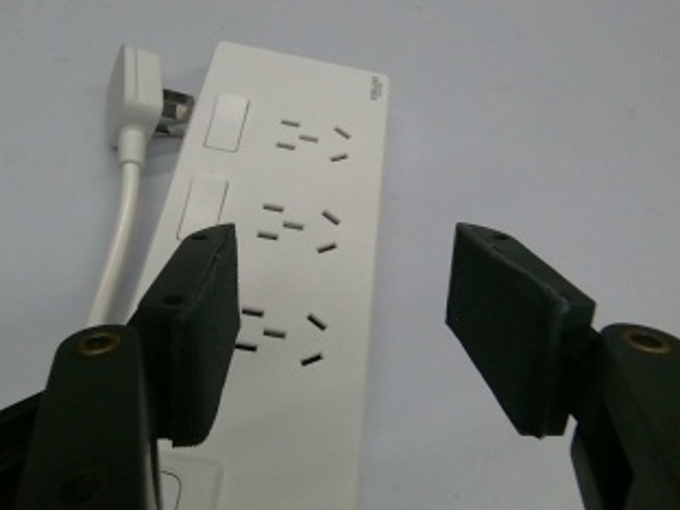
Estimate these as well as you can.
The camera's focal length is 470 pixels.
plug visible: yes
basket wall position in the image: no basket wall in this image
strip (x, y): (310,181)
